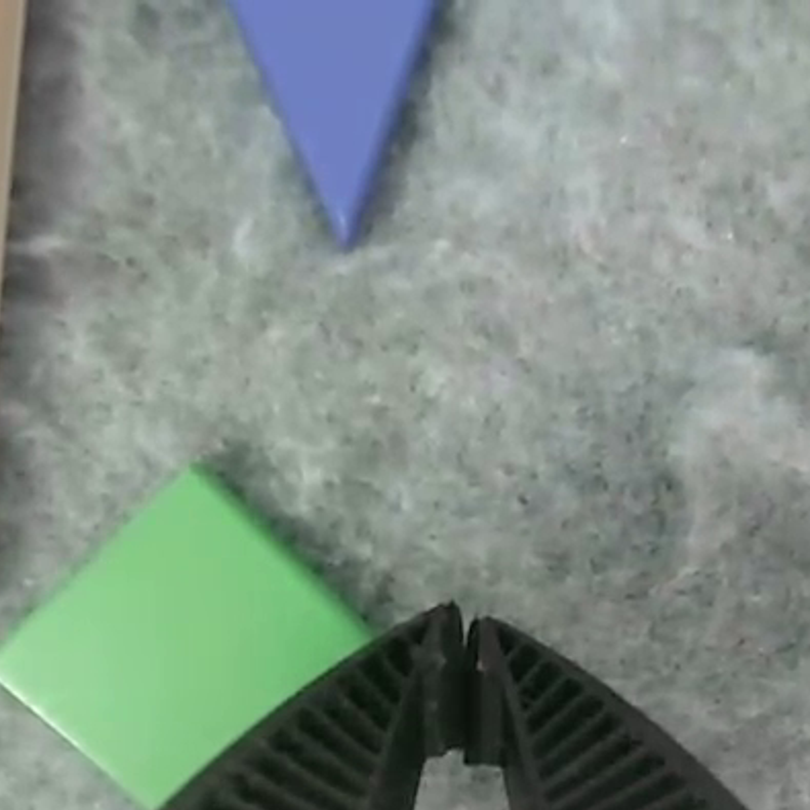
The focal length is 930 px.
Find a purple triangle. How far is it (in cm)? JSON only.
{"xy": [343, 85], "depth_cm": 11.6}
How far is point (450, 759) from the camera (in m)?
0.129
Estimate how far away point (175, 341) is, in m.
0.123
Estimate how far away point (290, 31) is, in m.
0.115
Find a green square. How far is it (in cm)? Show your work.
Location: (171, 657)
Endpoints: (73, 745), (282, 548)
Apparent span = √((282 - 73)² + (745 - 548)²) = 287 px
Actual span ≈ 3.4 cm
Distance = focal length · actual span / apparent span = 930 · 3.4 / 287 = 11.0 cm
